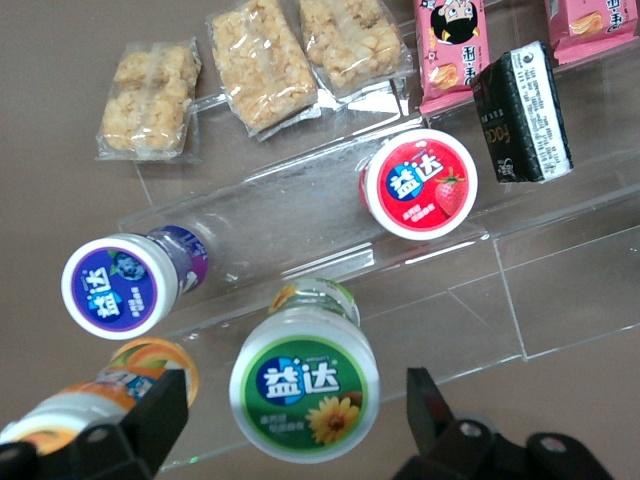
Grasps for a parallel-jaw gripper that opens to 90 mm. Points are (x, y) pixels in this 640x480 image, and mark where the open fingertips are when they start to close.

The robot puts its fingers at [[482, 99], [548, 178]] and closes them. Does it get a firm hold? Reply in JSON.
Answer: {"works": false, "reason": "finger_hits_object"}

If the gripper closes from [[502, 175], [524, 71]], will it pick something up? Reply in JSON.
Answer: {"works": false, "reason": "too_narrow"}

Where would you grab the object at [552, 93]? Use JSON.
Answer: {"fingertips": [[458, 144], [566, 95]]}

